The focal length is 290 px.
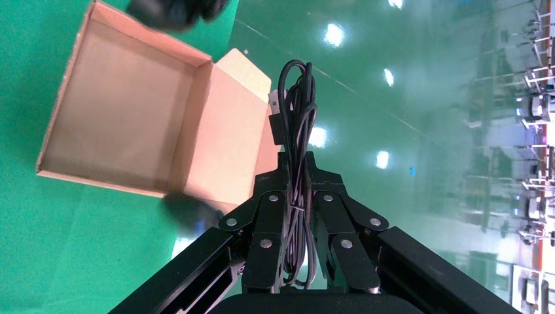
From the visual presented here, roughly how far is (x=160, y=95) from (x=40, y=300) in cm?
32.2

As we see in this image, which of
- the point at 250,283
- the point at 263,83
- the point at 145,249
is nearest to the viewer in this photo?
the point at 250,283

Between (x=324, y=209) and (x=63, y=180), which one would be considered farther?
(x=63, y=180)

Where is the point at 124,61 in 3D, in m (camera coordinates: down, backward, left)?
(-0.148, -0.426, 0.233)

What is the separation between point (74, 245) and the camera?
38.5 cm

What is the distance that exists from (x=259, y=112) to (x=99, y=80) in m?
0.275

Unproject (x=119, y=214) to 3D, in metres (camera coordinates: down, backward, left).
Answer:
(0.081, -0.420, 0.237)

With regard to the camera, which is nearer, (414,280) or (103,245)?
(414,280)

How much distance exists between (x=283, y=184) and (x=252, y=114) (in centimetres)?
44.2

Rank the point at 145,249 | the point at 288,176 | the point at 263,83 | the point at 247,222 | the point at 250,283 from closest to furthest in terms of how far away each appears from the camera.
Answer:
the point at 250,283 < the point at 247,222 < the point at 288,176 < the point at 145,249 < the point at 263,83

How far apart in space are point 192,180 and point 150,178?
6.6 centimetres

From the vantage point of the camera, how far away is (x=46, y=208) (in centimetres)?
36.6

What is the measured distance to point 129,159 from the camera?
1.412 ft

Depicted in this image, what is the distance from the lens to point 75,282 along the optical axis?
38.6 cm

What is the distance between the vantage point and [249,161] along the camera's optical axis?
549 millimetres

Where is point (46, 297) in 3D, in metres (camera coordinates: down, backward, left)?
(0.179, -0.368, 0.302)

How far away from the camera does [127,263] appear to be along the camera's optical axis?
0.426 m

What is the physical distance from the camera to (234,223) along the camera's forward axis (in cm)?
10.2

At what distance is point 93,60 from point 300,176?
1.323 feet

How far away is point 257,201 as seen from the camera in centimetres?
11.4

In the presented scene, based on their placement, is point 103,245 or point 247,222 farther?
point 103,245

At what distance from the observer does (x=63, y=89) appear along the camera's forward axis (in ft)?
1.207

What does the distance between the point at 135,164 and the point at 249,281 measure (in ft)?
1.372
